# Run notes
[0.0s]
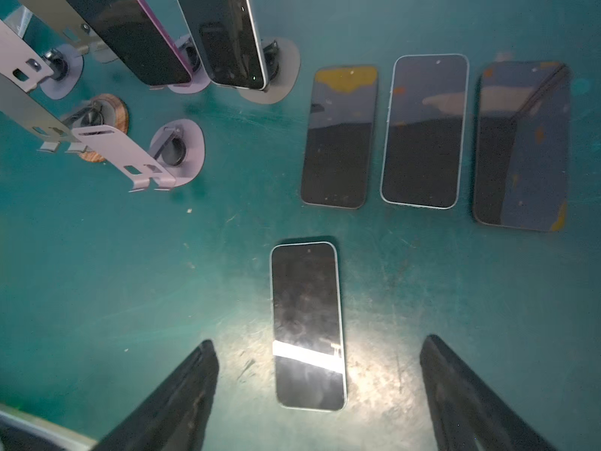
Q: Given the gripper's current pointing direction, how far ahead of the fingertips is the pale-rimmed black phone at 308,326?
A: 11.4 centimeters ahead.
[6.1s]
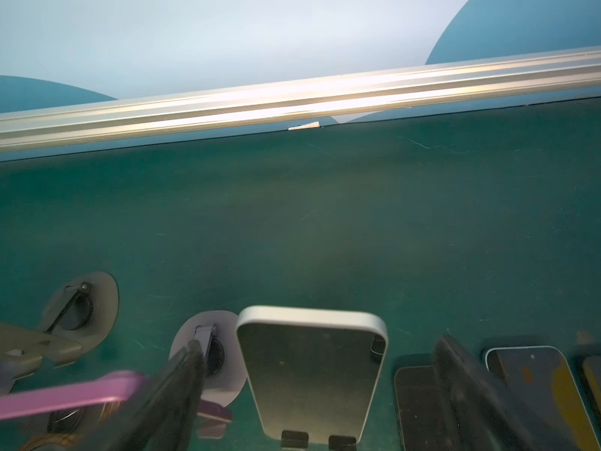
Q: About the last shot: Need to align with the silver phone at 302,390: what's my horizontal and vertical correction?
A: Needs 0.5 centimeters left and 6.9 centimeters down to point at the silver phone at 302,390.
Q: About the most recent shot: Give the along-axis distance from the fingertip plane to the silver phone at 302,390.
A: Roughly 2.5 centimeters.
